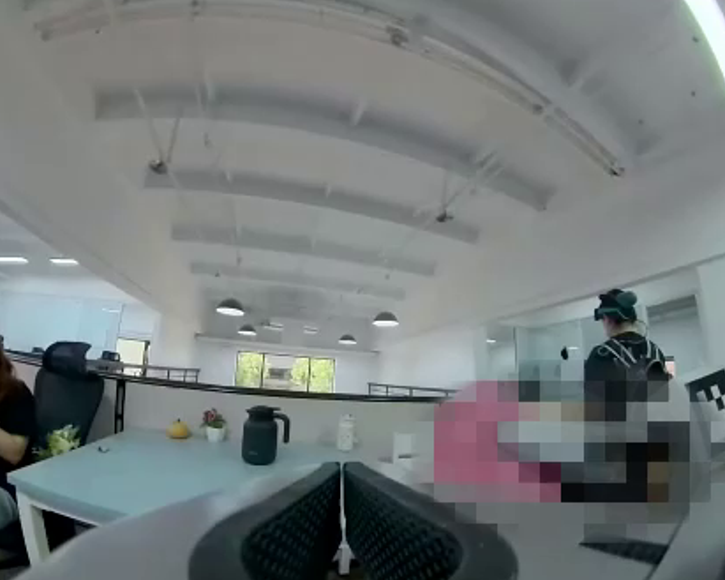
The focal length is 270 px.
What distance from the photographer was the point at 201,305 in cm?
590.5

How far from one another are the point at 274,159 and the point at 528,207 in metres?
3.55

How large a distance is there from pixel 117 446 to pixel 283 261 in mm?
5156

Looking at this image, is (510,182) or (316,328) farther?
(316,328)

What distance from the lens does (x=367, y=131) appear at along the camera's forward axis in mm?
2733

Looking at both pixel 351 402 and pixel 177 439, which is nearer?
pixel 177 439

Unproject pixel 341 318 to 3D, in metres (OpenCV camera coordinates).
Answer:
(-0.527, 0.703, 6.640)

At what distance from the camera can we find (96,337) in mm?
4027

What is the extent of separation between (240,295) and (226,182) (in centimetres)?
331.0

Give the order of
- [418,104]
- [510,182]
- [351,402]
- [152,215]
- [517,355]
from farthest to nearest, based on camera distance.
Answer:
[517,355] → [152,215] → [510,182] → [418,104] → [351,402]

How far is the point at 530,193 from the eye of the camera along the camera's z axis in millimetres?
3377

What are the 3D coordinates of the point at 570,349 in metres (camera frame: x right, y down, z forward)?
(3.948, 0.990, 4.315)

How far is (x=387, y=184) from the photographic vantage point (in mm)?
3735

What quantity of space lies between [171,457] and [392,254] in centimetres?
532.4

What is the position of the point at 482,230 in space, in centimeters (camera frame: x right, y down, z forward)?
(213.1, -110.0, 463.1)

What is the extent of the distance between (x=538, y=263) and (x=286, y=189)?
397.6 centimetres

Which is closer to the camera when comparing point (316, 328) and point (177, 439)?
point (177, 439)

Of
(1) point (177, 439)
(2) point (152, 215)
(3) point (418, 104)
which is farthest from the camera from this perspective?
(2) point (152, 215)

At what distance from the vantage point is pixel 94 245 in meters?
2.35

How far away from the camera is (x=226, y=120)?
2304 millimetres

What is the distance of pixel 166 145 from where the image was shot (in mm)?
2520

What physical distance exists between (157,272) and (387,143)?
14.356ft

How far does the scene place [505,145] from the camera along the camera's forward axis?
278.1 centimetres
